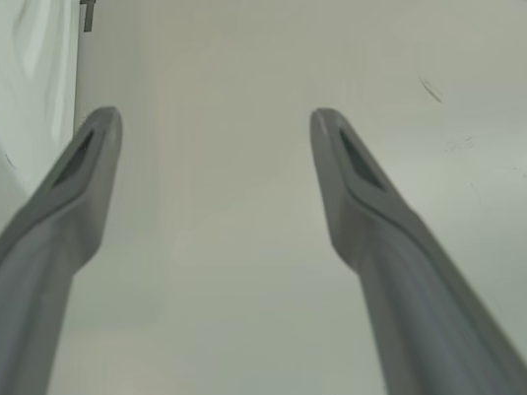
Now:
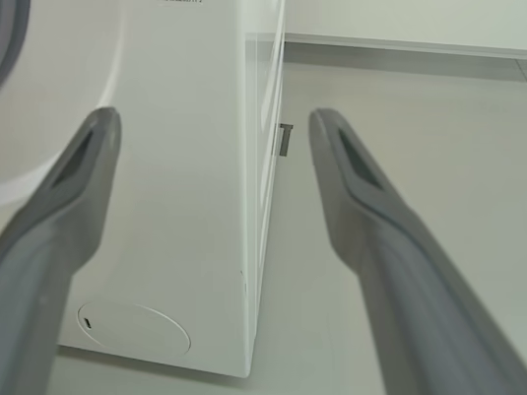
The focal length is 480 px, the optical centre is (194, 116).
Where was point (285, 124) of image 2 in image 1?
[87, 0]
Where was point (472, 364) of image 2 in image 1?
on the gripper
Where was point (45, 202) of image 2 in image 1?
on the gripper
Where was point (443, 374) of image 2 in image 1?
on the gripper
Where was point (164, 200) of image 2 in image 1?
out of view
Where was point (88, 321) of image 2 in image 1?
out of view
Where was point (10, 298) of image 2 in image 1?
on the gripper
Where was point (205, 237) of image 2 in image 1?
out of view
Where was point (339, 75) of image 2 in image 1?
out of view
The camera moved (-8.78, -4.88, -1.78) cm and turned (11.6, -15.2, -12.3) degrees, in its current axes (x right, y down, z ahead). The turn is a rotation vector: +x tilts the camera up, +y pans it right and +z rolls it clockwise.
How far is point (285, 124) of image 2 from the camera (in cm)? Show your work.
Match in image 1: (87, 0)
Lens distortion: small
Corrected for the turn = (87, 0) rotated by (-11.6, 15.2, 12.3) degrees = (232, 95)
Shift in x = 232 − 285 = -53 px
Pixels from centre = 232 − 194 = 38 px
Depth = (focal length × move right − pixels from centre × move ahead) / shift = (480 × (-8.78) − 38 × (-1.78)) / (-53) = (-4214.4 − (-67.64)) / (-53) = -4146.76 / (-53) = 78.2 cm
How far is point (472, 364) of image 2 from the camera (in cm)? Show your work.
Match in image 1: it moves with the camera, so can't triangulate
Depth by eye ≈ 5.6 cm
